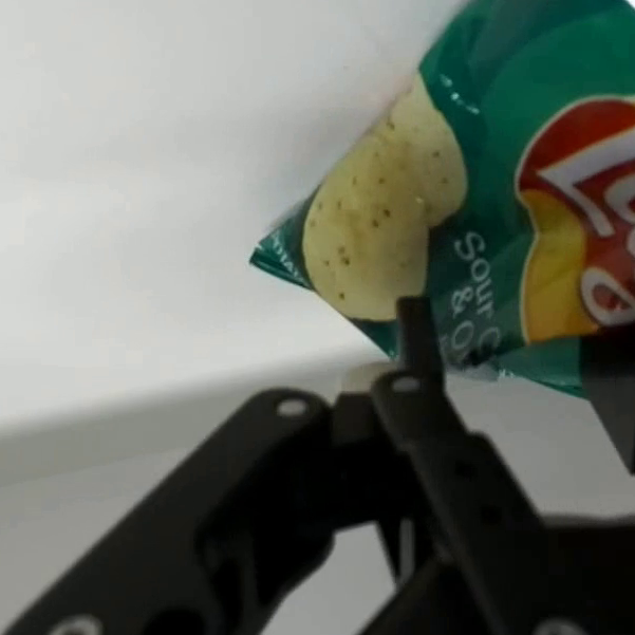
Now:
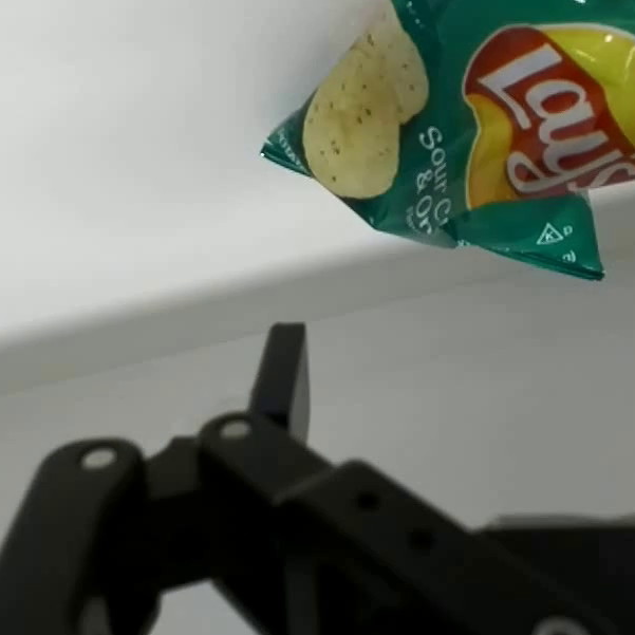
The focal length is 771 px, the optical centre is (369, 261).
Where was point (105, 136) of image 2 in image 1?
[54, 227]
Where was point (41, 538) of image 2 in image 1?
on the gripper
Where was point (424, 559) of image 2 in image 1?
on the gripper
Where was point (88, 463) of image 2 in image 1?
on the gripper
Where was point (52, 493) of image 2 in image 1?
on the gripper
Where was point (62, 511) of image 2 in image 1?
on the gripper
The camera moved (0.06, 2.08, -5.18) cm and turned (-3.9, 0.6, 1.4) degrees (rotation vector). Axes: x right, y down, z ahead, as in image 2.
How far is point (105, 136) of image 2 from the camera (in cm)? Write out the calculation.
Same point in image 1: (54, 227)
Lens distortion: small
With the camera's turn undone = (54, 227) rotated by (3.9, -0.6, -1.4) degrees = (42, 182)
Shift in x = 42 - 105 = -63 px
Pixels from centre = 42 - 369 = -327 px
Depth = (focal length * move right - pixels from centre * move ahead) / shift = (771 * 0.06 - (-327) * (-5.18)) / (-63) = (46.26 - 1693.86) / (-63) = -1647.6 / (-63) = 26.2 cm
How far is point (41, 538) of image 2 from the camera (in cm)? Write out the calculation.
Same point in image 1: it moves with the camera, so can't triangulate
Depth: about 9.2 cm
